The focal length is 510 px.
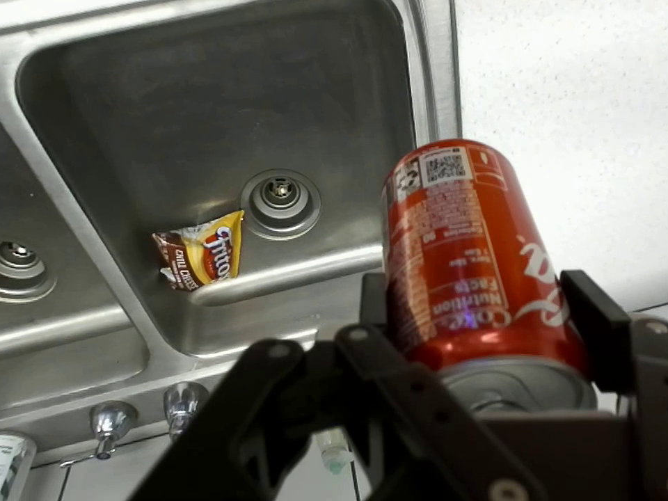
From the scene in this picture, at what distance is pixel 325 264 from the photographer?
74.5 centimetres

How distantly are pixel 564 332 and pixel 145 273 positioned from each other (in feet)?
2.060

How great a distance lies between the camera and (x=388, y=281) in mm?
160

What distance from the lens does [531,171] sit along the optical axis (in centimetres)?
58.6

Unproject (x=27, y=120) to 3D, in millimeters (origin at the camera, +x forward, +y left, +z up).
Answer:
(490, 276, 118)

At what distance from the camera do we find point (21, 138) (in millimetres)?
501

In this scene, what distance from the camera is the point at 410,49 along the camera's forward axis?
1.563ft

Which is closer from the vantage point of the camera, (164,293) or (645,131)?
(645,131)

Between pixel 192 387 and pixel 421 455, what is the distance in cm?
67.3

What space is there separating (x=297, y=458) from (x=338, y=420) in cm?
1.2

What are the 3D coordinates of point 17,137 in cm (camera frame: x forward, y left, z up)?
(50.1, 29.1, 10.5)

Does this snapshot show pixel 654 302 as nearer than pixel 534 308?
No

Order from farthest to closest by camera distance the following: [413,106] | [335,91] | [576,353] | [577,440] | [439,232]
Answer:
[335,91]
[413,106]
[439,232]
[576,353]
[577,440]

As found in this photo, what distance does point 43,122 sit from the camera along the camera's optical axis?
50.8cm

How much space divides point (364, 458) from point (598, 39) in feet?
1.776

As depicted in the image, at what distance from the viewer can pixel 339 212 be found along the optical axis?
71.4 cm

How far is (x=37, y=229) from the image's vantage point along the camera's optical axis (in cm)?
66.5

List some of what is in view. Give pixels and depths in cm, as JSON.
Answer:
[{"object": "slightly tilted red Coke can", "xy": [467, 257], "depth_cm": 14.2}, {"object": "drain", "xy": [280, 202], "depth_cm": 70.1}]
